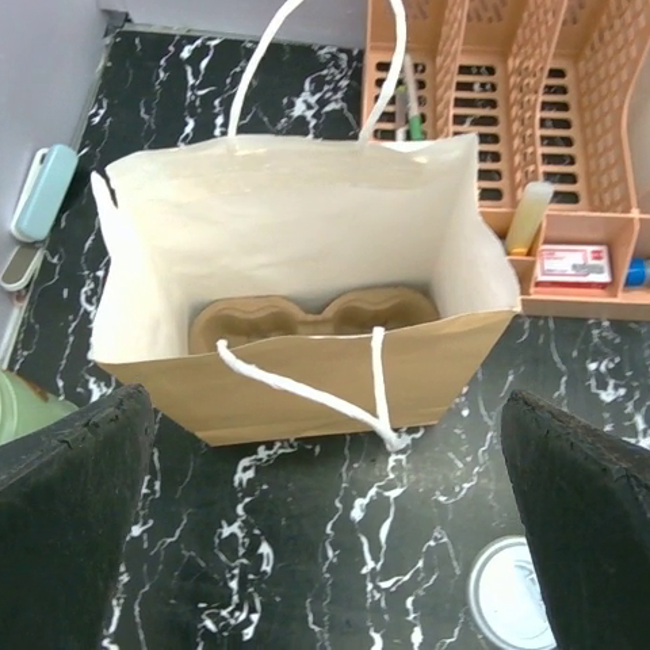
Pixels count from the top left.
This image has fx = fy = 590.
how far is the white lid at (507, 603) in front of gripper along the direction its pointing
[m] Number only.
0.050
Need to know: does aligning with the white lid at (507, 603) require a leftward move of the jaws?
no
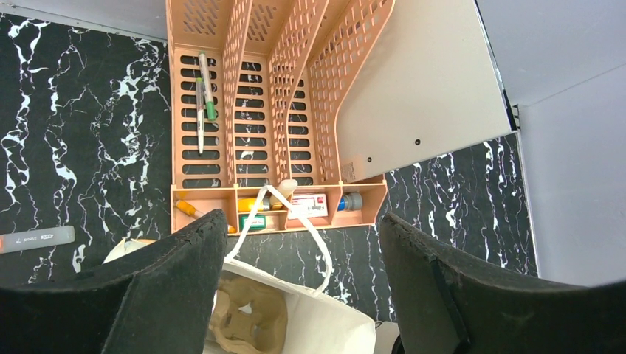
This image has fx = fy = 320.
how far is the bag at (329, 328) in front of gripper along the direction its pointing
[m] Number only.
0.007
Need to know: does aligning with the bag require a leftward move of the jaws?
no
